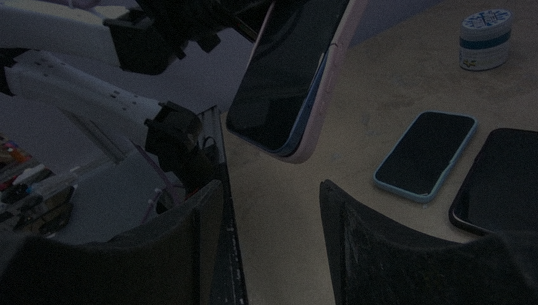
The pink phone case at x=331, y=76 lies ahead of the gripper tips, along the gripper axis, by 1.5 in.
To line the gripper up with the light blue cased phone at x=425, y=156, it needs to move 7.6 in to the right.
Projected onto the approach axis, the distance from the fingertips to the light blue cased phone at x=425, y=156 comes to 5.3 in.
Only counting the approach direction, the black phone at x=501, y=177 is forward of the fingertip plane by 3.1 in.
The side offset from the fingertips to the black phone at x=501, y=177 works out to 9.5 in to the right.
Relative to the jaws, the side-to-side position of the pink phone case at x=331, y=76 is 1.2 in to the right.
